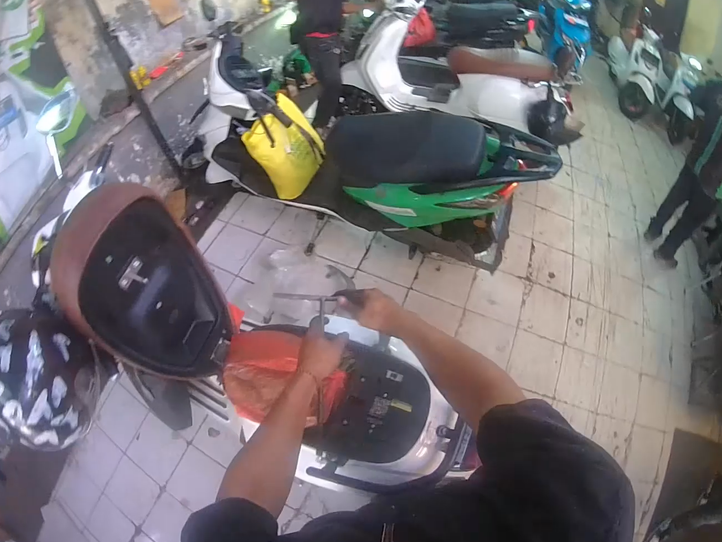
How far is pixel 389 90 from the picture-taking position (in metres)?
1.98

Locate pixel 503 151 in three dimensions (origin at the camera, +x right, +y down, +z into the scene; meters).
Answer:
(0.531, -0.424, 1.117)

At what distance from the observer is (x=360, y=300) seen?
64.7 cm

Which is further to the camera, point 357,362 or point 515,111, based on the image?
point 515,111

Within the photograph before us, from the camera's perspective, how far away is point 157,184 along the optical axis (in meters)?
2.03

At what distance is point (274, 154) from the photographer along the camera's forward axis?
4.658 feet

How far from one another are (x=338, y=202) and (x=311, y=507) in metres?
1.42

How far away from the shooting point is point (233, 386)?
75.6 cm

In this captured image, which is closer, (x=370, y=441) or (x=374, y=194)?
(x=370, y=441)

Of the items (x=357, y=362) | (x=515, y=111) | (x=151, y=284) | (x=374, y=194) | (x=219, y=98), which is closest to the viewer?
(x=151, y=284)

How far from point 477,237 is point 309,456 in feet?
4.99

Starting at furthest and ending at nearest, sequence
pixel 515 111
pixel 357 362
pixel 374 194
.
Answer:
pixel 515 111 → pixel 374 194 → pixel 357 362

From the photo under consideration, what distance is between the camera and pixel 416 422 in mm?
713

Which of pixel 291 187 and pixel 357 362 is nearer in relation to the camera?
pixel 357 362

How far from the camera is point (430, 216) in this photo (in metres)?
1.32

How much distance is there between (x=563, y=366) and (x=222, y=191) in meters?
2.48

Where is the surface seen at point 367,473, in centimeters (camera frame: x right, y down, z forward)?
(2.7, 44.7, 66.4)

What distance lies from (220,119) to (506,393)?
1411mm

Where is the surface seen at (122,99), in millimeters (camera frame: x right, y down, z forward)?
(-1416, -1041, 1499)

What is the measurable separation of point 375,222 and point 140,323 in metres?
1.06

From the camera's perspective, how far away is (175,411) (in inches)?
38.72

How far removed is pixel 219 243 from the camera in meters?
1.96

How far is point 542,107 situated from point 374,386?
67.15 inches
